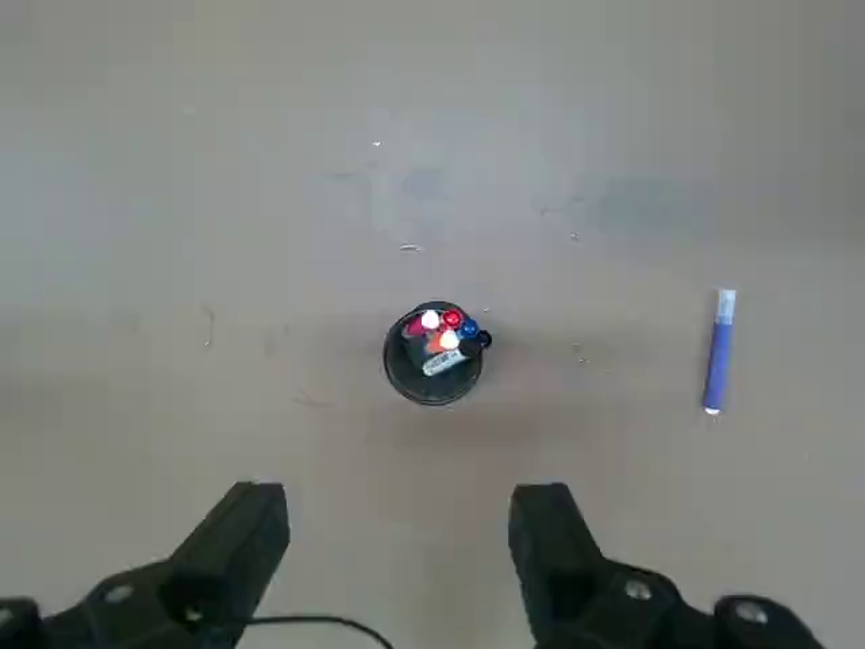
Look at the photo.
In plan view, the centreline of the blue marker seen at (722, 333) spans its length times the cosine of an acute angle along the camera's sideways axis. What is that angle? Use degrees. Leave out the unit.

88

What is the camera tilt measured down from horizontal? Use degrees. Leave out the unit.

81

